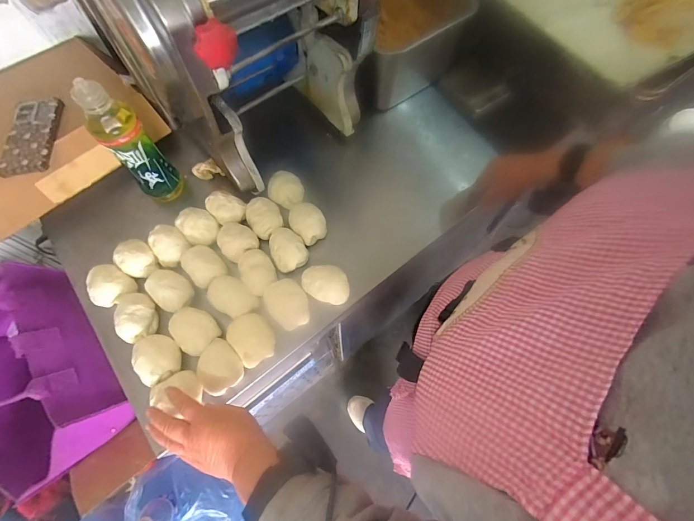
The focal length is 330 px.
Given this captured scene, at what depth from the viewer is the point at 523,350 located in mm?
198

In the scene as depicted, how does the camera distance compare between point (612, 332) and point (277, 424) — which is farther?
point (277, 424)

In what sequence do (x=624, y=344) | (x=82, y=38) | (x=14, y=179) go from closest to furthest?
(x=624, y=344) < (x=14, y=179) < (x=82, y=38)

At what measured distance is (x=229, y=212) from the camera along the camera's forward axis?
0.581 metres

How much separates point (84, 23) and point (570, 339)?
1002mm

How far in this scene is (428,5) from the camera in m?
0.757

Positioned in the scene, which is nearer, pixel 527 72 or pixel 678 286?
pixel 678 286

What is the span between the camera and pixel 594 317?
0.182 m

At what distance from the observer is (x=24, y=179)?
55.8 centimetres

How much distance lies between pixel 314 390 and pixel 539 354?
110.2 cm

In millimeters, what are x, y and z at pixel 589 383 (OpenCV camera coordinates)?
(119, 60, 161)

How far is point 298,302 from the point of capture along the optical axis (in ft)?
1.684

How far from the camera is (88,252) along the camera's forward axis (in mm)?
623

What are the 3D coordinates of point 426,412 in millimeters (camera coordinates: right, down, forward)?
(56, 107, 231)

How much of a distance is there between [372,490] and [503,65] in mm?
1291

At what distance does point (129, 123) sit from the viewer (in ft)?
1.641

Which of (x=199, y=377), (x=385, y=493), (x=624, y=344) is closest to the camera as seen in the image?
(x=624, y=344)

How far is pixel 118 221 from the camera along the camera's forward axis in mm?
654

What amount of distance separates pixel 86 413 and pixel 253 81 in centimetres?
62.0

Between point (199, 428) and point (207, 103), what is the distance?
39.8 cm

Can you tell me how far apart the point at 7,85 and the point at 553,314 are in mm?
1012

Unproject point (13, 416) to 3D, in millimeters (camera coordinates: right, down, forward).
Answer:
(-610, 286, 599)

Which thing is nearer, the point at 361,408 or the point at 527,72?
the point at 527,72
